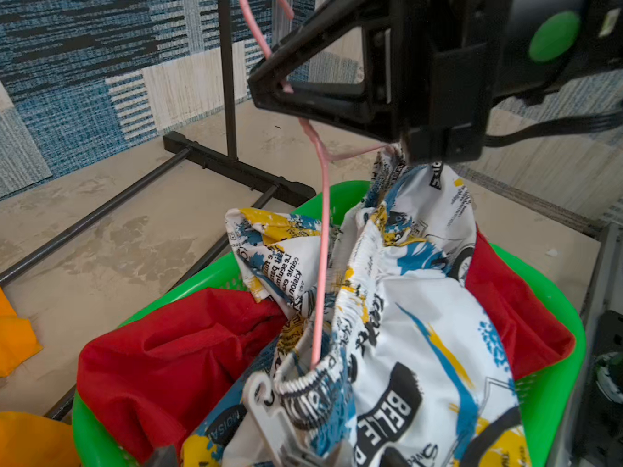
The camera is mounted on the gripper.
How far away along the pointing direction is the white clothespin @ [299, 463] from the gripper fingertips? 1.3 cm
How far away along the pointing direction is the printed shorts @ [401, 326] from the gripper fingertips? 8.8 cm
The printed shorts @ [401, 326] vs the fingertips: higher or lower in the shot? higher
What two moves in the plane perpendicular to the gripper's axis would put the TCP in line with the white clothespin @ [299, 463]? 0.8 cm right and 3.4 cm down
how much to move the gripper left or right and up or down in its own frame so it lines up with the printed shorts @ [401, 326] 7.4 cm right and 3.0 cm down
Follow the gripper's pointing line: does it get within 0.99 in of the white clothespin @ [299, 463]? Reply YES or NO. NO
